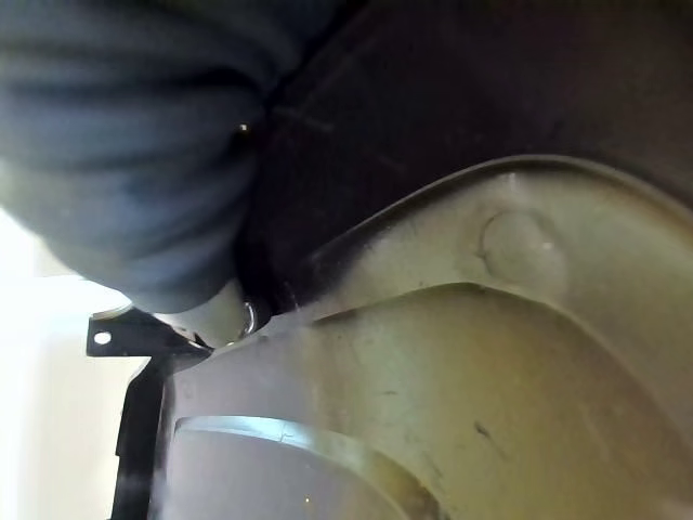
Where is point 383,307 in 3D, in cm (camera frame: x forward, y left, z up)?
(7.6, -1.2, -0.7)

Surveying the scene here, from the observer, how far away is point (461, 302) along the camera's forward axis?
0.065 m

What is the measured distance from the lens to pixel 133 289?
0.075 m

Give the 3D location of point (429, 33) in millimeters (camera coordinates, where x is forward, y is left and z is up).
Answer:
(58, -17, 41)

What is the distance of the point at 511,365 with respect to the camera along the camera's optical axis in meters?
0.058

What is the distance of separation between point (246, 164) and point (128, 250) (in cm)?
2.8

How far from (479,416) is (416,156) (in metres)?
0.049

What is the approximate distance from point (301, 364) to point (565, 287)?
2.73 inches

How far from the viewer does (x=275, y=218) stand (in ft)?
0.308

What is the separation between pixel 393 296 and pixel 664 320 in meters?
0.042

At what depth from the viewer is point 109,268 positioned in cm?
7.0

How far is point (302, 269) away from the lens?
9.2 centimetres

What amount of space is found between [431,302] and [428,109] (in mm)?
36

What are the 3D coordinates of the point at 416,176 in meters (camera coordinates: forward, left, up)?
(0.065, -0.016, 0.019)

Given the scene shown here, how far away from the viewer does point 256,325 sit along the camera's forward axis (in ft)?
0.338

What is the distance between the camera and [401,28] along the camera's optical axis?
2.39 inches

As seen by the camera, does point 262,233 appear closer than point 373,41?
No

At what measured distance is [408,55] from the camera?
0.200ft

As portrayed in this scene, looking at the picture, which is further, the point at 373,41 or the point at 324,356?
the point at 324,356

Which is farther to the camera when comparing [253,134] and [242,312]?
[242,312]

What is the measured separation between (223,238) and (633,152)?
6.9 centimetres
